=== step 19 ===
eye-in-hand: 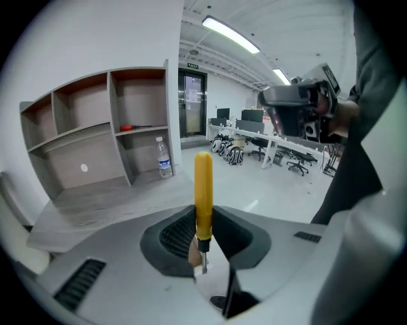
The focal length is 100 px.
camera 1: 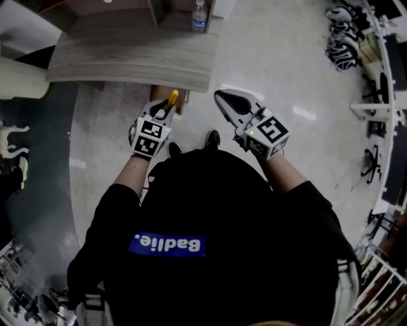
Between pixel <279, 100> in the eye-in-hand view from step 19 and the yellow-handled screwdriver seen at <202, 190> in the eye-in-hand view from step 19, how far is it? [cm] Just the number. 16.5
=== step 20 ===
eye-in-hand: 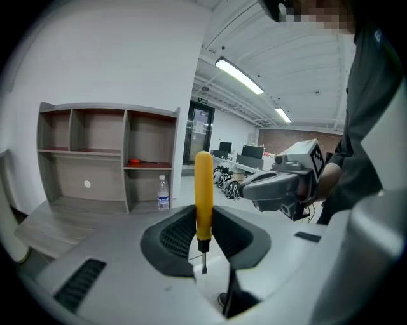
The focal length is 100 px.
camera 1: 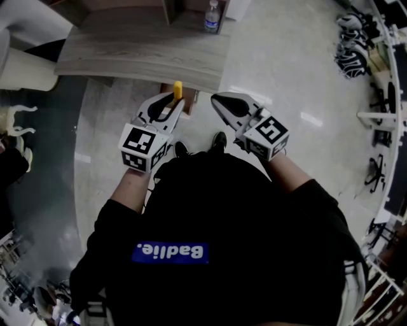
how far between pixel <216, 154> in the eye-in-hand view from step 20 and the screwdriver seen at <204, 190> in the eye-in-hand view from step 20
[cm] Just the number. 333.1
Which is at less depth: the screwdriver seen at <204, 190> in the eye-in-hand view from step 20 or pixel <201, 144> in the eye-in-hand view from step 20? screwdriver seen at <204, 190> in the eye-in-hand view from step 20
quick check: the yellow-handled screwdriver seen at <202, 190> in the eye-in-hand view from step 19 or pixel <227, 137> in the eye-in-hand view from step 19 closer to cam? yellow-handled screwdriver seen at <202, 190> in the eye-in-hand view from step 19
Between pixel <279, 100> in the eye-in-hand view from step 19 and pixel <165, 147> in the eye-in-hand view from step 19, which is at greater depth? pixel <165, 147> in the eye-in-hand view from step 19
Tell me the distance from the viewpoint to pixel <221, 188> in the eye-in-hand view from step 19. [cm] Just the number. 154.9
